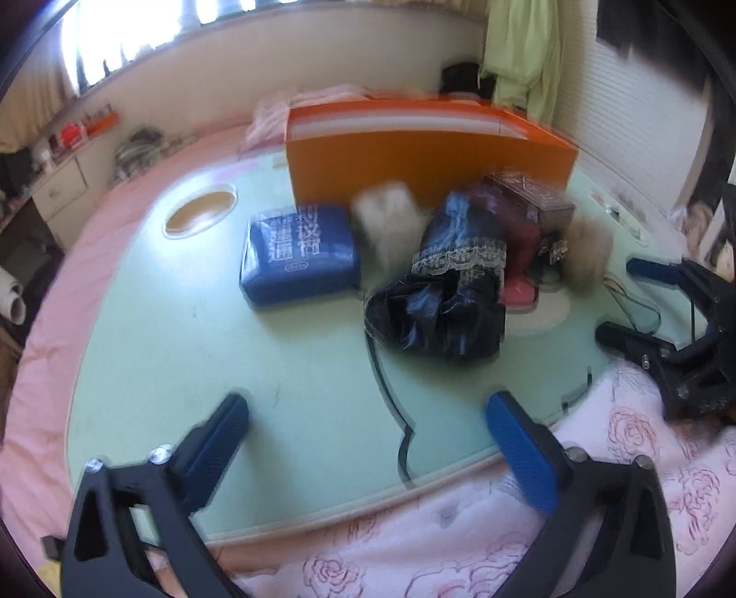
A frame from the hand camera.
Query: Check which of the spot at pixel (383, 474) and the spot at pixel (583, 251) is farther from the camera.
Result: the spot at pixel (583, 251)
Query: Quick one: depth of the spot at pixel (166, 386)? (Unit: m)
Result: 0.12 metres
Query: How far away does the spot at pixel (204, 303) sit from the point where this was shot? (Unit: m)
Result: 0.15 metres
Query: Say the depth of the spot at pixel (137, 381). (Unit: m)
Result: 0.12 metres
Query: I'd like to know which is nearer the camera: the spot at pixel (202, 482) or the spot at pixel (439, 280).
Result: the spot at pixel (202, 482)
Query: what is distance between the spot at pixel (137, 381) and the spot at pixel (383, 474)
(Unit: m)
Result: 0.14 metres
